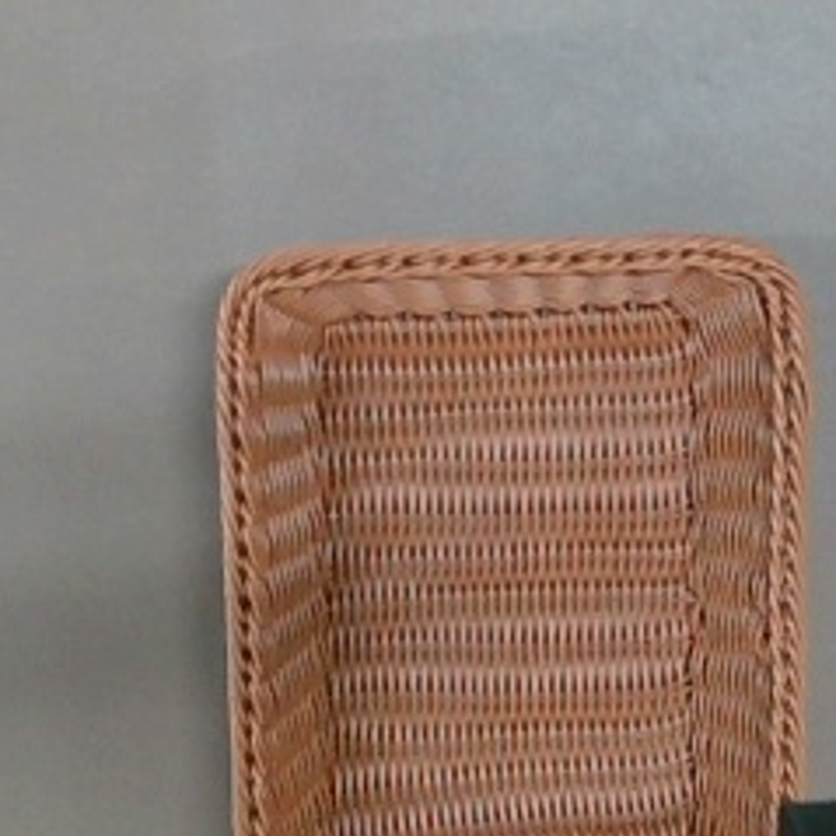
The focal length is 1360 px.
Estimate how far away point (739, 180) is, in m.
0.610
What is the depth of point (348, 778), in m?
0.631
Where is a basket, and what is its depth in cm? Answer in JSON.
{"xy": [512, 463], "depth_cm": 62.0}
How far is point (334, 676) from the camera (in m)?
0.627
